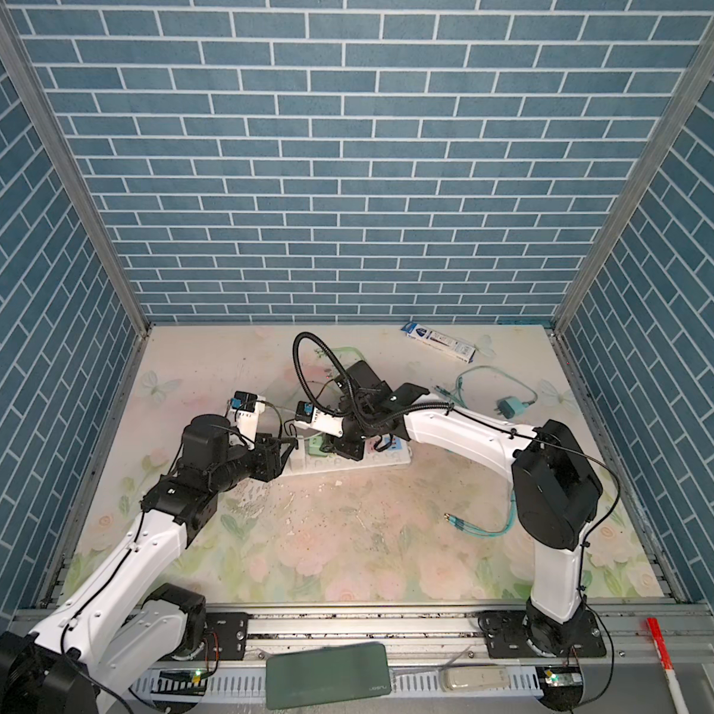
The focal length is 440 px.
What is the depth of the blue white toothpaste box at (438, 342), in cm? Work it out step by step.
Opposite edges: (402, 328), (475, 355)
True size: about 20.8 cm
Size in the image = sqrt((475 - 402)^2 + (355 - 328)^2) = 78 px
Distance = focal length * true size / size in the image = 440 * 20.8 / 78 = 117.3 cm
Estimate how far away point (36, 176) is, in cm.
84.8
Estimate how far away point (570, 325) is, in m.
1.253
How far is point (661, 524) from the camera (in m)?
0.896
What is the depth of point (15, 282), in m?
0.781
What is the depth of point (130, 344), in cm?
124.6
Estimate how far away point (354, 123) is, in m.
0.863
